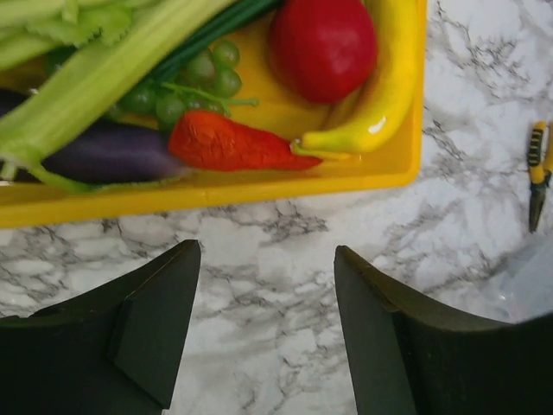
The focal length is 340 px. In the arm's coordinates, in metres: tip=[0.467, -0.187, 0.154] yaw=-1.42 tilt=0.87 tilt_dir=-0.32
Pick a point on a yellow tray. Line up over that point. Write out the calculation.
Yellow tray: pixel (28, 205)
Going straight down, the gripper lands at: (191, 217)
Error right in the picture ~ -0.094 m
Error up in the picture ~ 0.020 m
Picture right, in the arm's axes = (cos(yaw), sin(yaw)) = (cos(-1.42), sin(-1.42)) = (0.150, -0.989)
Picture up, in the arm's axes = (-sin(yaw), cos(yaw)) = (0.989, 0.150)
Move = error right * picture right + error up * picture up = -0.094 * (0.150, -0.989) + 0.020 * (0.989, 0.150) = (0.006, 0.096) m
Target = tip + move = (0.467, -0.187) + (0.006, 0.096) = (0.473, -0.091) m
Distance to move = sqrt(0.006**2 + 0.096**2) = 0.096 m
Lined up already (within 0.02 m)? 0.096 >= 0.02, so no
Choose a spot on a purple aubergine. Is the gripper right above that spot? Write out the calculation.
Purple aubergine: pixel (112, 151)
Going straight down, the gripper lands at: (191, 217)
Error right in the picture ~ -0.054 m
Error up in the picture ~ 0.048 m
Picture right, in the arm's axes = (cos(yaw), sin(yaw)) = (cos(-1.42), sin(-1.42)) = (0.150, -0.989)
Picture up, in the arm's axes = (-sin(yaw), cos(yaw)) = (0.989, 0.150)
Move = error right * picture right + error up * picture up = -0.054 * (0.150, -0.989) + 0.048 * (0.989, 0.150) = (0.039, 0.061) m
Target = tip + move = (0.467, -0.187) + (0.039, 0.061) = (0.506, -0.126) m
Distance to move = sqrt(0.039**2 + 0.061**2) = 0.072 m
Lined up (within 0.02 m)? 0.072 >= 0.02, so no
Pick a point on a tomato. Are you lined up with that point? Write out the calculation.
Tomato: pixel (323, 47)
Going straight down, the gripper lands at: (191, 217)
Error right in the picture ~ 0.069 m
Error up in the picture ~ 0.114 m
Picture right, in the arm's axes = (cos(yaw), sin(yaw)) = (cos(-1.42), sin(-1.42)) = (0.150, -0.989)
Picture up, in the arm's axes = (-sin(yaw), cos(yaw)) = (0.989, 0.150)
Move = error right * picture right + error up * picture up = 0.069 * (0.150, -0.989) + 0.114 * (0.989, 0.150) = (0.123, -0.051) m
Target = tip + move = (0.467, -0.187) + (0.123, -0.051) = (0.590, -0.238) m
Distance to move = sqrt(0.123**2 + (-0.051)**2) = 0.133 m
Lined up (within 0.02 m)? 0.133 >= 0.02, so no
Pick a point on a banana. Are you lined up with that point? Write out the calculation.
Banana: pixel (384, 101)
Going straight down, the gripper lands at: (191, 217)
Error right in the picture ~ 0.123 m
Error up in the picture ~ 0.085 m
Picture right, in the arm's axes = (cos(yaw), sin(yaw)) = (cos(-1.42), sin(-1.42)) = (0.150, -0.989)
Picture up, in the arm's axes = (-sin(yaw), cos(yaw)) = (0.989, 0.150)
Move = error right * picture right + error up * picture up = 0.123 * (0.150, -0.989) + 0.085 * (0.989, 0.150) = (0.103, -0.109) m
Target = tip + move = (0.467, -0.187) + (0.103, -0.109) = (0.570, -0.296) m
Distance to move = sqrt(0.103**2 + (-0.109)**2) = 0.150 m
Lined up (within 0.02 m)? 0.150 >= 0.02, so no
